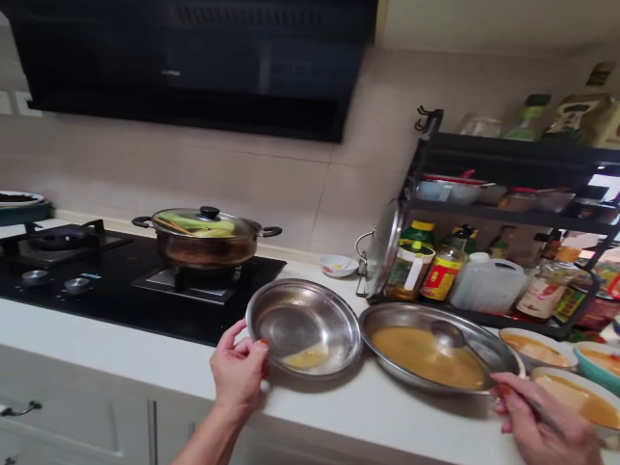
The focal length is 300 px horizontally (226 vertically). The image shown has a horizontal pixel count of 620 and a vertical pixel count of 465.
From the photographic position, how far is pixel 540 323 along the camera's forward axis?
67.3 centimetres

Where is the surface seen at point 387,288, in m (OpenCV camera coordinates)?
(0.190, 0.185, 0.736)

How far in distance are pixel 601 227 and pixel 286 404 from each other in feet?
2.461

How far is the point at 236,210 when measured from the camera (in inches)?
42.01

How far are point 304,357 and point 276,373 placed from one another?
68mm

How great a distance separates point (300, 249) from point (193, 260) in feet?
1.325

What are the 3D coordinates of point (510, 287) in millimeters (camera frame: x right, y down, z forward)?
(446, 163, 682)

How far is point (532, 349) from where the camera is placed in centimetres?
54.9

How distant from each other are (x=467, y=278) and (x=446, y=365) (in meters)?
0.278

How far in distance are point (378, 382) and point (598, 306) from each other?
611mm

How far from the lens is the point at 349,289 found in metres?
0.776

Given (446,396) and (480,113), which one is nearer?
(446,396)

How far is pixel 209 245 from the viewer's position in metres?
0.598

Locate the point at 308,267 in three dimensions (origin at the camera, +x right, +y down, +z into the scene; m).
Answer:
(-0.009, 0.139, 0.865)

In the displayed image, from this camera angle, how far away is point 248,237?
64.3 centimetres

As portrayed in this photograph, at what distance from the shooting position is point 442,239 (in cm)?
83.3

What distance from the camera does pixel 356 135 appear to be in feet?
2.556

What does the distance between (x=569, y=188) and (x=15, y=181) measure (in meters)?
1.944

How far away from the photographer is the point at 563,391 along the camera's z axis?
1.484 feet

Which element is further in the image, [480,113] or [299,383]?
[480,113]
